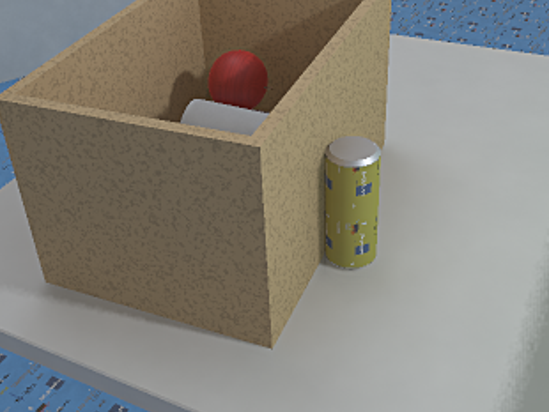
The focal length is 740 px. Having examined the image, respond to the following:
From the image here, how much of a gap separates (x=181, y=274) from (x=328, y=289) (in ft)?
0.519

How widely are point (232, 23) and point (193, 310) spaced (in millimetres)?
407

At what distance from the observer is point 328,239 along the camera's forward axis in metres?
0.768

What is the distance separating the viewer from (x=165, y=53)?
0.889 meters

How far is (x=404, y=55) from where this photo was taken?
118.1 centimetres

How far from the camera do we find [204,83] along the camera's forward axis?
1003mm

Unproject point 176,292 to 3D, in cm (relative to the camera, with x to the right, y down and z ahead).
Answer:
(-9.3, 8.2, 70.0)

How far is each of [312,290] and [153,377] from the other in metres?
0.183

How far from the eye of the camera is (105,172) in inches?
25.37

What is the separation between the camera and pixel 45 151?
660 millimetres

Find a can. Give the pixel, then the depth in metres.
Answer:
(351,200), 0.720 metres

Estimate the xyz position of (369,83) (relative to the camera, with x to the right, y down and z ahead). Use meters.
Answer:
(0.106, -0.138, 0.835)

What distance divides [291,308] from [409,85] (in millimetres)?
501

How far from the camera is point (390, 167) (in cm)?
92.7

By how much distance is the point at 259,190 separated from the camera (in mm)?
586
